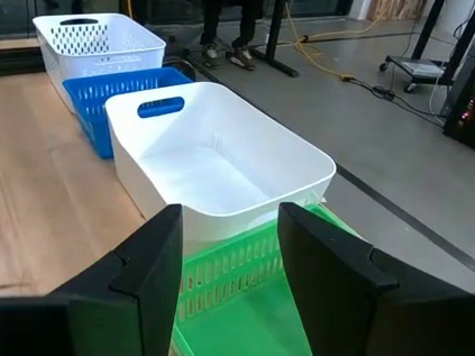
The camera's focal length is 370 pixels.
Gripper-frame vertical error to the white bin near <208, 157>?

9.9cm down

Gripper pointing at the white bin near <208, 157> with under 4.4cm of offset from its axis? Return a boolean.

false

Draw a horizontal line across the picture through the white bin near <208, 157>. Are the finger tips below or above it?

below

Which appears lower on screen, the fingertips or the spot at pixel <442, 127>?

the fingertips

